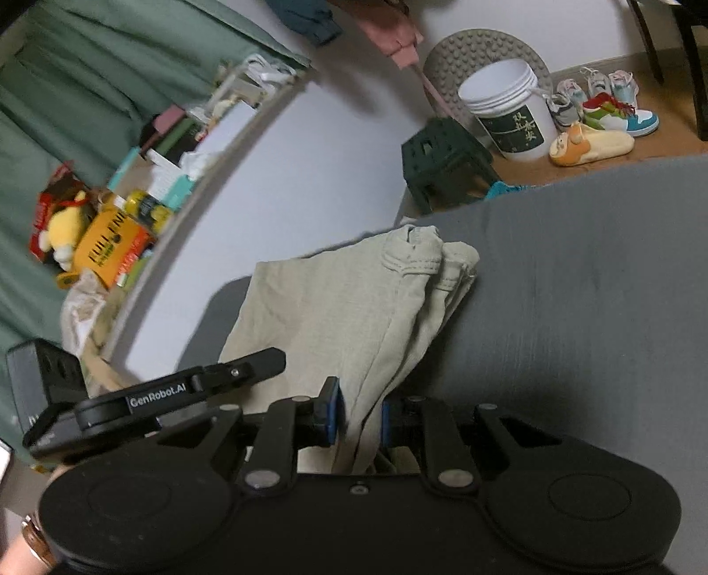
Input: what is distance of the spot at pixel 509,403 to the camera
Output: Around 0.151 m.
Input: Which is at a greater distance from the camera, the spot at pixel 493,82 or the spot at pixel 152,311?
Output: The spot at pixel 493,82.
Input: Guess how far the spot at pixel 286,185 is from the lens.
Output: Around 0.777 m.
